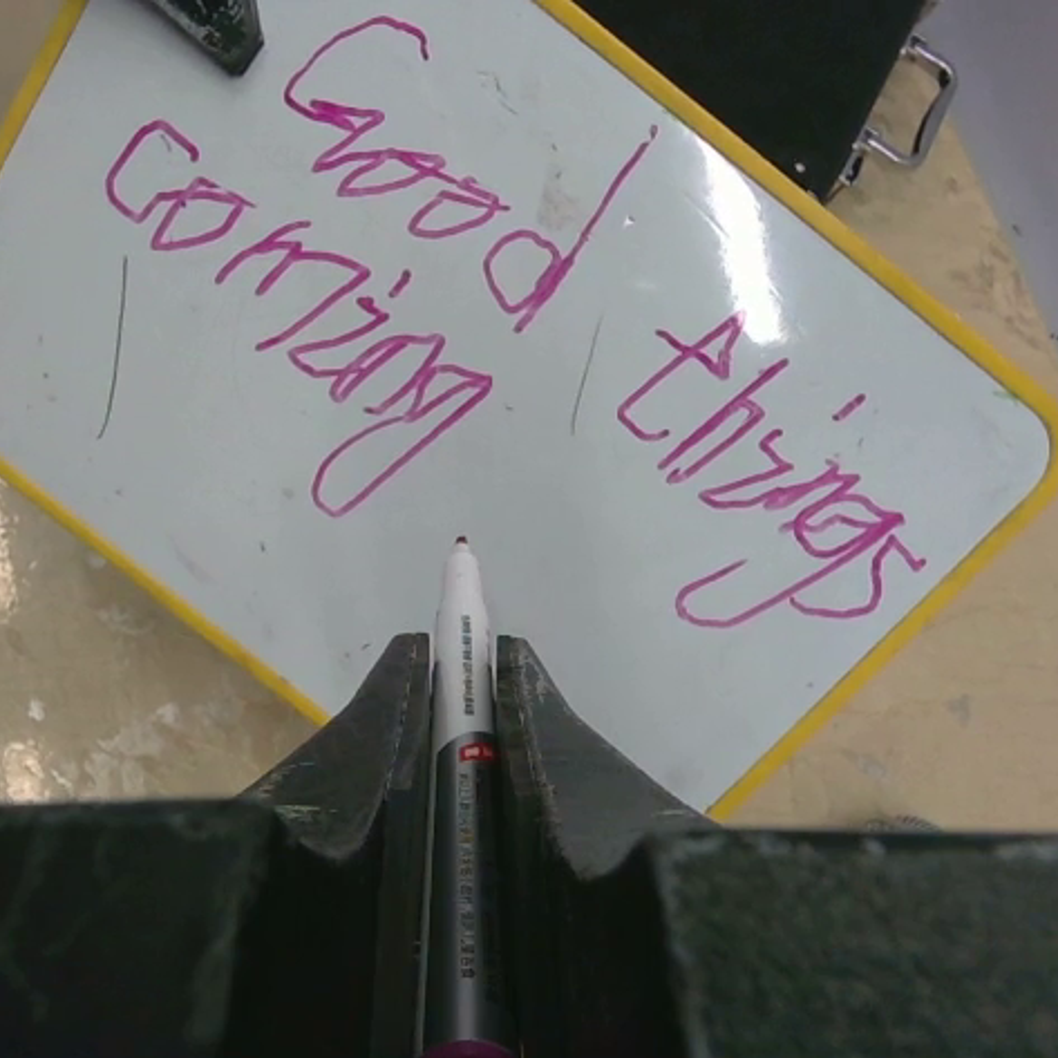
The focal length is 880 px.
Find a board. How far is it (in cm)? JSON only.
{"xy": [423, 280], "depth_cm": 24.3}
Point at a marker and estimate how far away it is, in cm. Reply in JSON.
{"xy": [468, 1030], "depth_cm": 7.6}
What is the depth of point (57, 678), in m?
0.375
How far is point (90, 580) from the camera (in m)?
0.389
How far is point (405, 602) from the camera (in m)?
0.258
